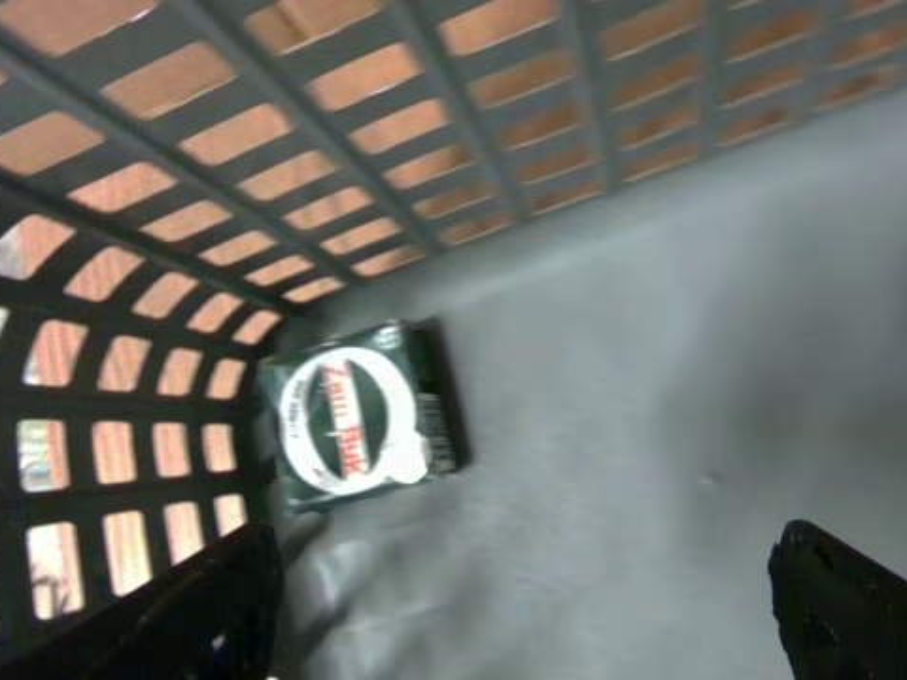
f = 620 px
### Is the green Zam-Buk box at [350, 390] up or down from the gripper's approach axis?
In the end effector's frame, pointing straight at the green Zam-Buk box at [350, 390] requires the gripper to move down.

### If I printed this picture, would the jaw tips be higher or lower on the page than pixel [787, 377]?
The jaw tips are lower in the picture.

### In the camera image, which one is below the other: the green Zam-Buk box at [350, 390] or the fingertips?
The fingertips appear below the green Zam-Buk box at [350, 390] in the camera image.

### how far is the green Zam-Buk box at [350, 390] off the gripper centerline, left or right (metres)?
For the green Zam-Buk box: 0.065 meters to the left.

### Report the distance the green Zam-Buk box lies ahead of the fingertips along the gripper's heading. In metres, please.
Close to 0.133 meters.

